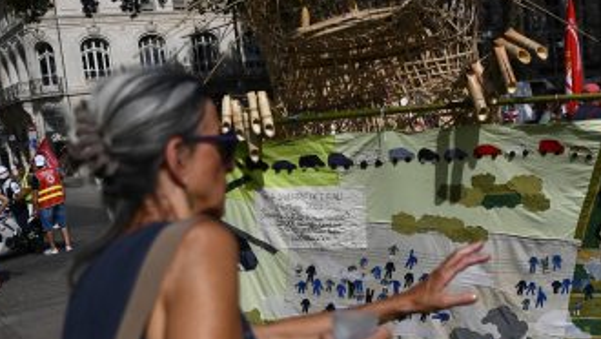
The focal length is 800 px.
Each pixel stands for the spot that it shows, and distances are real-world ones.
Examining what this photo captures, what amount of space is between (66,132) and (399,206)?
2611mm

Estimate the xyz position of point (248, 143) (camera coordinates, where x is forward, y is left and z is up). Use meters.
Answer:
(4.15, 0.26, 0.13)

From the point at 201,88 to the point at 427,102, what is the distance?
2678 millimetres

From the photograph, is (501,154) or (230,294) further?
(501,154)

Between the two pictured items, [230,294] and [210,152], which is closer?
[230,294]

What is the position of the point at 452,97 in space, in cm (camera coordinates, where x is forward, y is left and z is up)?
(399, -76, 36)

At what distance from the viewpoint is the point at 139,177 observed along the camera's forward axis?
59.0 inches

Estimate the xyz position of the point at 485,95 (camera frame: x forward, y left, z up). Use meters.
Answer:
(3.70, -0.86, 0.34)

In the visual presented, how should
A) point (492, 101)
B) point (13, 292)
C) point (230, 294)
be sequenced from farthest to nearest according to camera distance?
point (13, 292), point (492, 101), point (230, 294)

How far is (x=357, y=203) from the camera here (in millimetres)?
4229

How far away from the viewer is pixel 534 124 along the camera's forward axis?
3893 millimetres

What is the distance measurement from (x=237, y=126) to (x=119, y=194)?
95.1 inches

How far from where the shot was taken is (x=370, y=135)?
4.12 meters

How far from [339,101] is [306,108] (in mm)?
201

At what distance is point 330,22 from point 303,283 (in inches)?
56.4

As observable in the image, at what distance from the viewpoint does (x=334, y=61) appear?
416cm

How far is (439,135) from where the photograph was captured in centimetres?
398

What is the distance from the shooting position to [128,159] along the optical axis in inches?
58.5

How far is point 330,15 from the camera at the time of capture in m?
4.22

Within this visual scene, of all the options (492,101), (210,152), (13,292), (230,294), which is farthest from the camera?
(13,292)

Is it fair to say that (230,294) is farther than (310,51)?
No

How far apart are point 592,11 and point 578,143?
150 ft

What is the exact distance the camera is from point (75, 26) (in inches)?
1894
